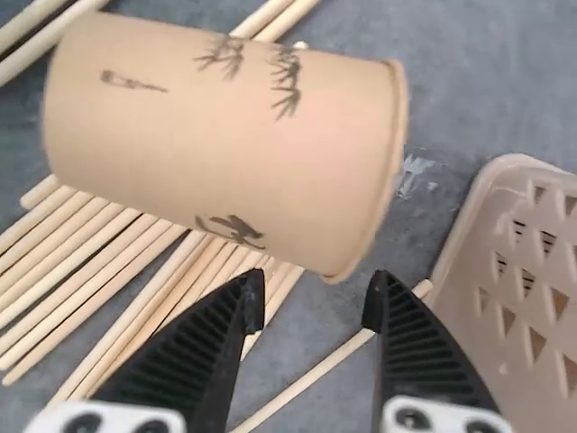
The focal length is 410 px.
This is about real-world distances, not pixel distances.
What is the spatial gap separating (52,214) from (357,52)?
0.14 metres

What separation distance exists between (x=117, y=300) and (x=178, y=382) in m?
0.11

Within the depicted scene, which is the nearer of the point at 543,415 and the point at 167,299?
the point at 543,415

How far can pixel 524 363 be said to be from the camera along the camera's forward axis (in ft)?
0.46

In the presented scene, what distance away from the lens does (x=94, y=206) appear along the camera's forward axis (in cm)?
16.7

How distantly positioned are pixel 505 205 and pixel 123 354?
18.3 centimetres

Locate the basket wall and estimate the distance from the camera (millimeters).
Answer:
(517, 271), 156 millimeters

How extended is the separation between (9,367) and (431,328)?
18.9 cm

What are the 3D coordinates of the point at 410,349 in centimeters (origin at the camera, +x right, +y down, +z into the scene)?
(2.6, 3.1, 9.4)

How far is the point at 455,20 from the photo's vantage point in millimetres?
172

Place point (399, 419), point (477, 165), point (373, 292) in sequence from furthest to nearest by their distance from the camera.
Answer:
point (477, 165) → point (373, 292) → point (399, 419)

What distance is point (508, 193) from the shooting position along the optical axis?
0.17 m

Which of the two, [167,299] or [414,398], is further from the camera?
[167,299]

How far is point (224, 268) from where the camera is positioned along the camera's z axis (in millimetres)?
185

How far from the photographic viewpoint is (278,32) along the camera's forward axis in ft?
0.53

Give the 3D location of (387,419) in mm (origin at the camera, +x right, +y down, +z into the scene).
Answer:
(16, 37, 74)

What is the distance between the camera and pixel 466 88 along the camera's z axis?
18.1 centimetres

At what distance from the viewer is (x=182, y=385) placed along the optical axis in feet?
0.28
